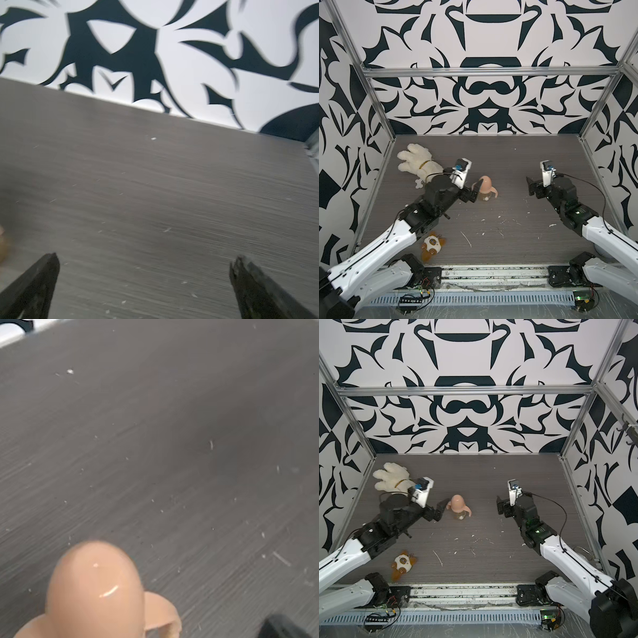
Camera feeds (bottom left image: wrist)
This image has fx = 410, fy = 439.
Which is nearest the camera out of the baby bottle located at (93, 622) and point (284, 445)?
The baby bottle located at (93, 622)
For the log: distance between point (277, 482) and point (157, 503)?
13.0 cm
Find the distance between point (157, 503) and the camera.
44.7 cm
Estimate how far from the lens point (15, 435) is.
47.5 cm
